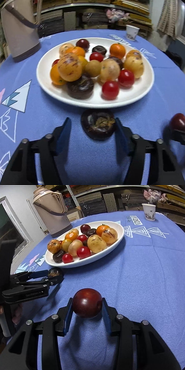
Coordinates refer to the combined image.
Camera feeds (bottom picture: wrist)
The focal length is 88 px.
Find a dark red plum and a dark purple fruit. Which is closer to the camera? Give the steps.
Dark red plum: at (87, 303), depth ~ 10.2 cm
Dark purple fruit: at (55, 273), depth ~ 20.1 cm
Depths: 10.2 < 20.1
Answer: dark red plum
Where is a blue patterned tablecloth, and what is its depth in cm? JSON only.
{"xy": [152, 277], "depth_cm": 12.6}
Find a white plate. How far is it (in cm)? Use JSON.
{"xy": [116, 241], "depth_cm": 16.4}
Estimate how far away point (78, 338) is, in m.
0.110
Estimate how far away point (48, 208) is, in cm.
32.8
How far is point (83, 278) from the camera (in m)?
0.185
